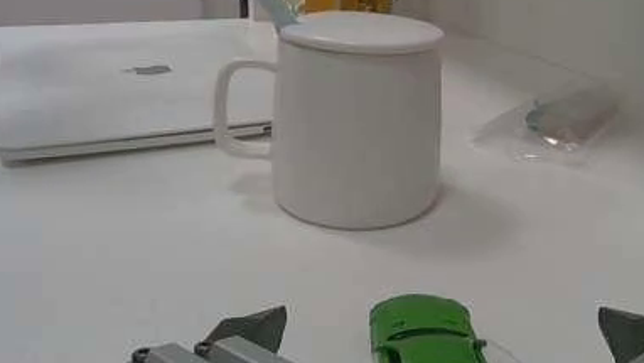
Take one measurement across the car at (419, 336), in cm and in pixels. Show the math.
Physical size ≈ 3.6 cm
Edge pixels: (370, 337), (476, 335)
Apparent size = sqrt((476 - 370)^2 + (337 - 335)^2) = 106 px
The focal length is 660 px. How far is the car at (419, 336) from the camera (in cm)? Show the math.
Depth = focal length * physical size / apparent size = 660 * 3.6 / 106 = 22.4 cm
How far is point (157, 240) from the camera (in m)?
0.314
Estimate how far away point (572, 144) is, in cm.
44.9
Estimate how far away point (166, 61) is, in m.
0.578
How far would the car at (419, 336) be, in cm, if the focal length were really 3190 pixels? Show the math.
Depth = focal length * physical size / apparent size = 3190 * 3.6 / 106 = 108.3 cm
